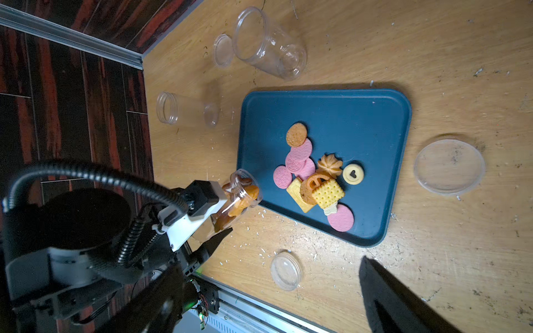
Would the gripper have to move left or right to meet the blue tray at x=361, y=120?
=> Right.
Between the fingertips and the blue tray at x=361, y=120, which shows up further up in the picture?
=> The blue tray at x=361, y=120 is further up in the picture.
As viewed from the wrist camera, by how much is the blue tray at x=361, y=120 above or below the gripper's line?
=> Roughly 1.7 centimetres up.
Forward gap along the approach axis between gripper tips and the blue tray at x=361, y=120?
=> 22.0 centimetres from the fingertips.
